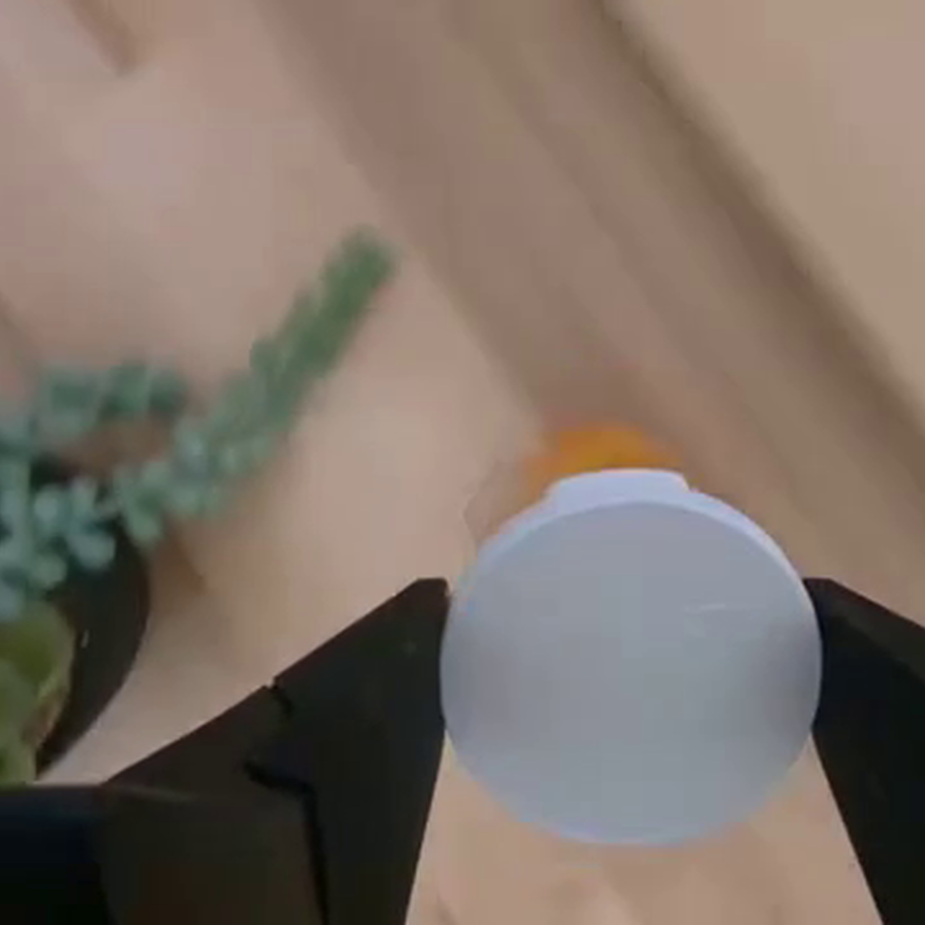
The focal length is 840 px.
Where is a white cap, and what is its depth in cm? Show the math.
Position in the image: (630, 656)
Edges: (632, 471), (632, 841)
Span in the image = 841 - 471 = 370 px
True span ~ 4.5 cm
Distance from the camera = focal length * true span / span in the image = 840 * 4.5 / 370 = 10.2 cm
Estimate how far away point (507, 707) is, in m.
0.097
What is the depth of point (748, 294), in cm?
23.8
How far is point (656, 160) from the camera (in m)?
0.238
